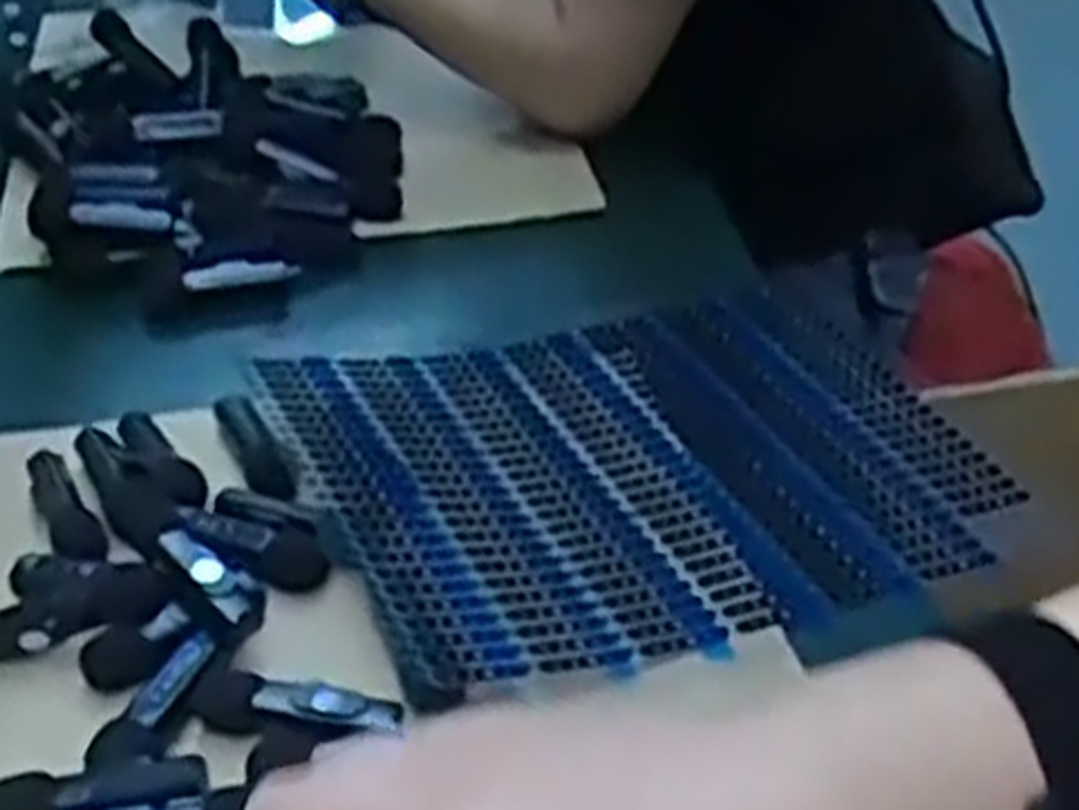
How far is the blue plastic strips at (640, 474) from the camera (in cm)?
61.3
